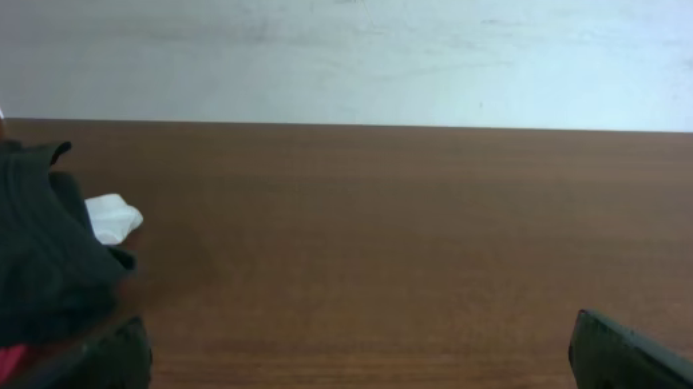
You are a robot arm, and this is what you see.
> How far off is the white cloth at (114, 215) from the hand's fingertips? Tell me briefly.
The gap is 0.356 m.
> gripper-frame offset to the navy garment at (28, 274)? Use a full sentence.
You'd move 0.196 m to the left, 0.088 m down and 0.131 m forward.
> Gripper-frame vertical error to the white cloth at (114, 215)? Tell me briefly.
It's 0.121 m down.
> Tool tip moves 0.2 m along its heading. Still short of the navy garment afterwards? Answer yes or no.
no
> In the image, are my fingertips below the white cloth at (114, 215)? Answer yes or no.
Yes.
